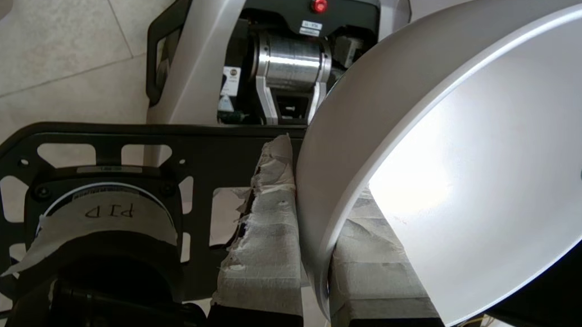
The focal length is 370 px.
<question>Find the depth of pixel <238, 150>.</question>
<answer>Around 27.5 centimeters.</answer>
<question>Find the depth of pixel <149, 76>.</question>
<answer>Around 68.5 centimeters.</answer>
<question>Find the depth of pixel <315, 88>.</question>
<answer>Around 80.9 centimeters.</answer>
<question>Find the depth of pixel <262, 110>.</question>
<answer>Around 78.6 centimeters.</answer>
